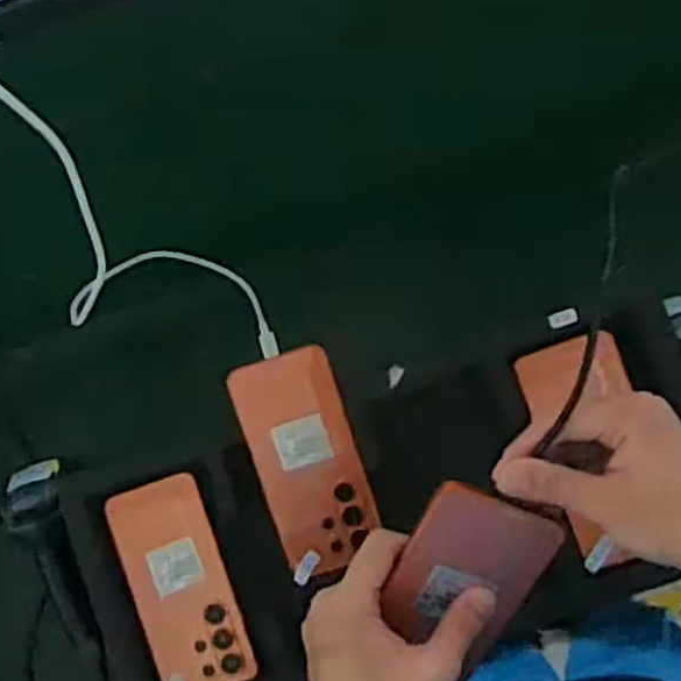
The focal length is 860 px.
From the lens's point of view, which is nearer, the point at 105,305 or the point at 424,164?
the point at 424,164

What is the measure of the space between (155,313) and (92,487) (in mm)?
193

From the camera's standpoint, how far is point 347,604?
46.2 centimetres

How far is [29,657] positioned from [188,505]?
0.870ft

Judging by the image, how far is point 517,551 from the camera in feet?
1.563

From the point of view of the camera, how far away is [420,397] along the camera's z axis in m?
0.659

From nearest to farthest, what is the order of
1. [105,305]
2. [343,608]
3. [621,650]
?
[343,608] → [621,650] → [105,305]

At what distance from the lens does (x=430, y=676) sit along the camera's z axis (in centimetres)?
45.6

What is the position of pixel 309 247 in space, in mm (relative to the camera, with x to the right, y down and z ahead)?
(-24, -70, 654)

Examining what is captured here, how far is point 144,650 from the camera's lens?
2.174 ft

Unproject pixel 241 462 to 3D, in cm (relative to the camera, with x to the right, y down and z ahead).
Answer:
(-7.7, 9.5, 65.8)

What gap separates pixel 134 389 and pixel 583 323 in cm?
41.7

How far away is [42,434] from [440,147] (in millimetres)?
457

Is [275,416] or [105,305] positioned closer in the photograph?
[275,416]

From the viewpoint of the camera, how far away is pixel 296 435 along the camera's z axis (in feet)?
2.140

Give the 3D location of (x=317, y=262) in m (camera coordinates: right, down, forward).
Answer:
(-0.018, -0.059, 0.656)

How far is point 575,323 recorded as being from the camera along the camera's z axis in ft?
2.156

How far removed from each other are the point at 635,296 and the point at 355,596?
0.329 metres

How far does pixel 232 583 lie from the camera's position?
0.662 metres

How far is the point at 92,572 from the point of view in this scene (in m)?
0.668

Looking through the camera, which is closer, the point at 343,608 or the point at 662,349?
the point at 343,608

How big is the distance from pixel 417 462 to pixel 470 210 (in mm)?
196

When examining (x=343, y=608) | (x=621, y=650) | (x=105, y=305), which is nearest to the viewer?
(x=343, y=608)
